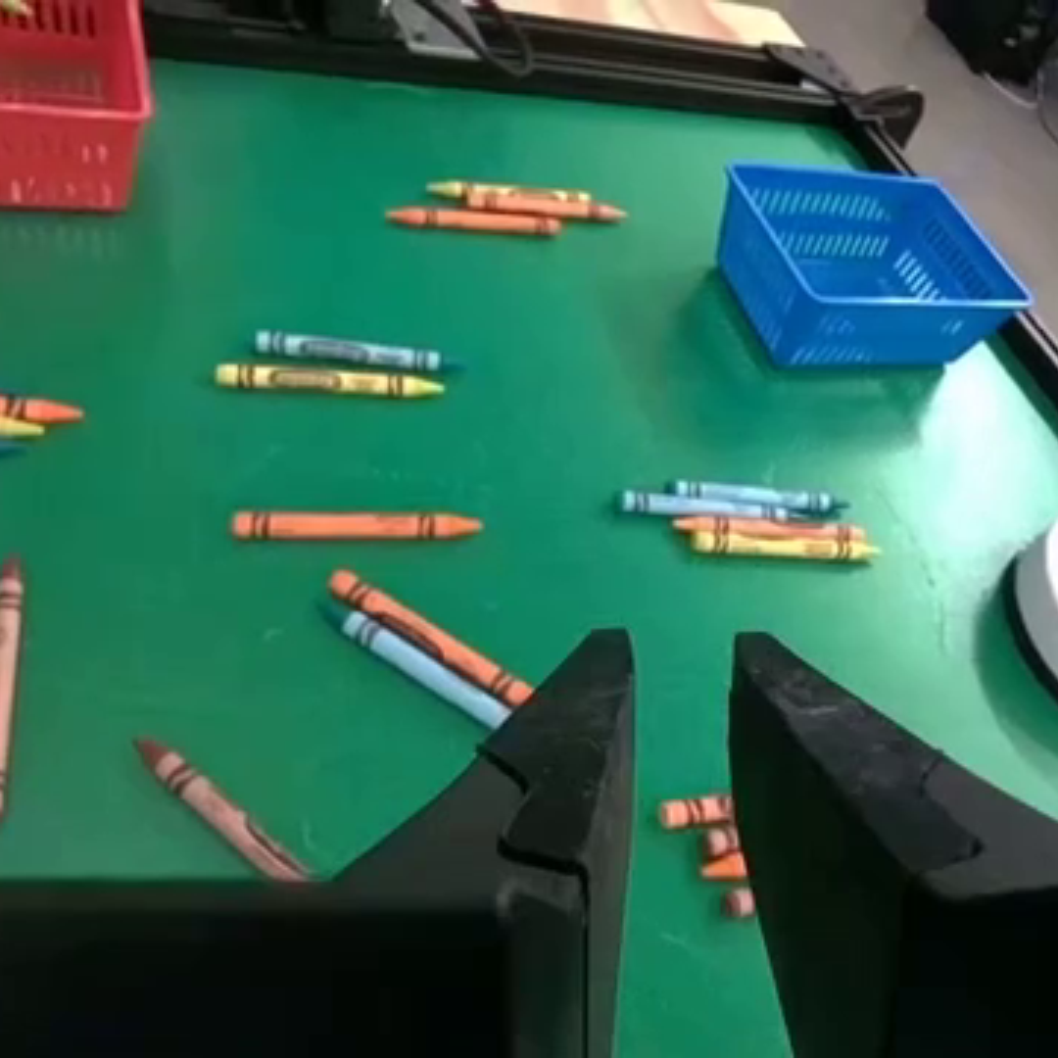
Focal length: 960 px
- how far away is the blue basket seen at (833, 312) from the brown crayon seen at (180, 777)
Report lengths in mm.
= 350
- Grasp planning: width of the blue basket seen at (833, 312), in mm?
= 160
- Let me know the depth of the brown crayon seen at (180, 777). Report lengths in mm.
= 285
